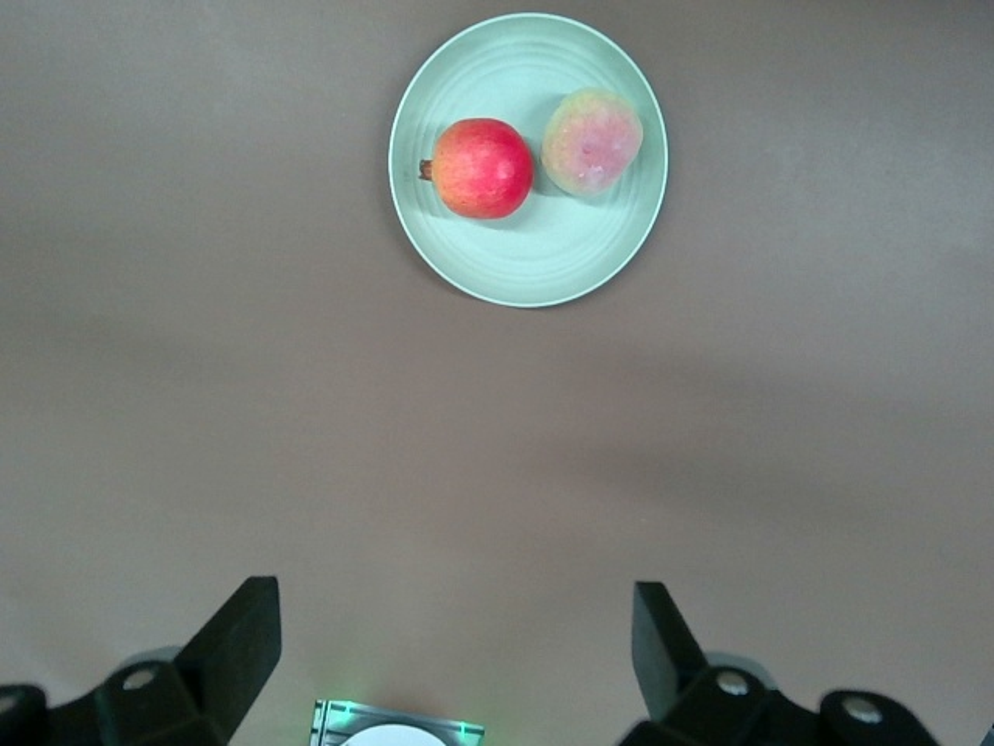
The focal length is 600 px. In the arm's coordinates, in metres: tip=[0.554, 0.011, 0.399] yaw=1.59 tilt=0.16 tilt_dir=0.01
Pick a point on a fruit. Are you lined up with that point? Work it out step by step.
Fruit: pixel (482, 171)
Spot straight below the gripper: (484, 321)
Offset right in the image ~ 0.002 m
Offset up in the image ~ 0.126 m
Image right, in the arm's axes = (cos(yaw), sin(yaw)) = (cos(1.59), sin(1.59)) = (-0.019, 1.000)
Image up, in the arm's axes = (-sin(yaw), cos(yaw)) = (-1.000, -0.019)
Move = offset right * image right + offset up * image up = 0.002 * (-0.019, 1.000) + 0.126 * (-1.000, -0.019) = (-0.126, 0.000) m
New position = tip + move = (0.554, 0.011) + (-0.126, 0.000) = (0.428, 0.011) m
Length of the move = sqrt((-0.126)**2 + 0.000**2) = 0.126 m
Lined up (within 0.02 m)? 0.126 >= 0.02, so no
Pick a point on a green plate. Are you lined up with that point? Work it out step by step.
Green plate: pixel (508, 69)
Spot straight below the gripper: (484, 321)
Offset right in the image ~ 0.023 m
Offset up in the image ~ 0.208 m
Image right, in the arm's axes = (cos(yaw), sin(yaw)) = (cos(1.59), sin(1.59)) = (-0.019, 1.000)
Image up, in the arm's axes = (-sin(yaw), cos(yaw)) = (-1.000, -0.019)
Move = offset right * image right + offset up * image up = 0.023 * (-0.019, 1.000) + 0.208 * (-1.000, -0.019) = (-0.208, 0.019) m
New position = tip + move = (0.554, 0.011) + (-0.208, 0.019) = (0.346, 0.030) m
Length of the move = sqrt((-0.208)**2 + 0.019**2) = 0.209 m
Lined up (within 0.02 m)? 0.209 >= 0.02, so no
